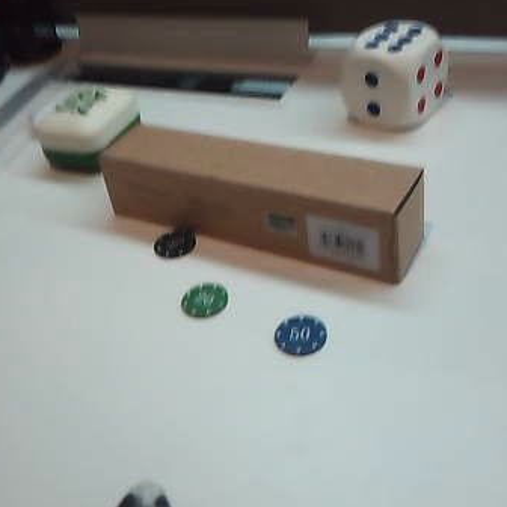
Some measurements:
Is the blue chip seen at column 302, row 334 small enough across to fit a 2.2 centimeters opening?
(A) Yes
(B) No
B
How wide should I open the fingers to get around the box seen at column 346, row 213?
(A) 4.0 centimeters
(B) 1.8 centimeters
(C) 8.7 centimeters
C
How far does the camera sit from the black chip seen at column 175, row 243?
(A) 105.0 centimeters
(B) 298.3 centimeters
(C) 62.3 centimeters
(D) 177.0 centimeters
C
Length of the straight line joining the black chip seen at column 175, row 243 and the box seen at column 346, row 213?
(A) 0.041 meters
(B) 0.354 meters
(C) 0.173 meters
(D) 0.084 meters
C
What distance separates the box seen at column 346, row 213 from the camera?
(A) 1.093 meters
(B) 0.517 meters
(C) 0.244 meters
B
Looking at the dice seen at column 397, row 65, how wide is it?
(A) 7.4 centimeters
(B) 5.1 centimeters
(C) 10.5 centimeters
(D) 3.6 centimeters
C
